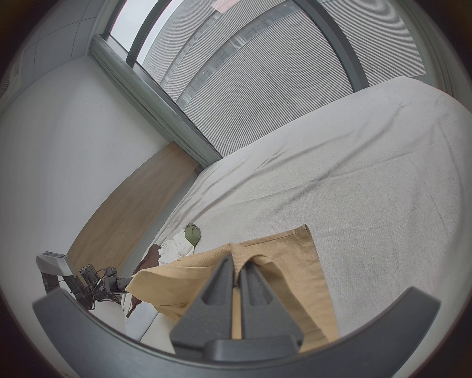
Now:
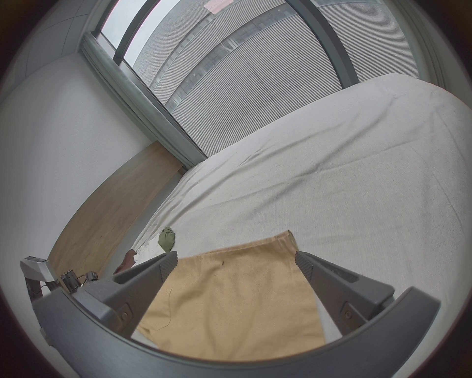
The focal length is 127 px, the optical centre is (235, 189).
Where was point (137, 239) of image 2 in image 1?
[158, 234]
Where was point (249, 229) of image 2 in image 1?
[273, 224]
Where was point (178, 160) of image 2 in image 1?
[194, 159]
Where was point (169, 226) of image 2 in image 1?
[192, 222]
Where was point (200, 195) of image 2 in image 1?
[222, 194]
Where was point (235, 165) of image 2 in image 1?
[254, 167]
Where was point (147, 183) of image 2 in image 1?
[165, 181]
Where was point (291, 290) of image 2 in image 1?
[307, 269]
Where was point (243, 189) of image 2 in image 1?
[264, 190]
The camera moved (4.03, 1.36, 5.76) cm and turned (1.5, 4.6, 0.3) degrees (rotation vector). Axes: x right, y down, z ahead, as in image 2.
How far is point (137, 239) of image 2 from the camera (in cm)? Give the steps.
Same point in image 1: (158, 234)
Lens distortion: too large to triangulate
Depth: about 70.2 cm
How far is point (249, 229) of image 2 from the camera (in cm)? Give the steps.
Same point in image 1: (273, 224)
Lens distortion: small
Corrected for the turn = (273, 224) rotated by (-1.5, -4.6, -0.3) degrees = (263, 227)
Disparity in x = 263 - 249 = 14 px
Pixels from centre = 263 - 235 = 28 px
Depth = (focal length * move right - pixels from centre * move ahead) / disparity = (127 * 4.03 - 28 * 5.76) / 14 = (511.81 - 161.28) / 14 = 350.53 / 14 = 25.0 cm
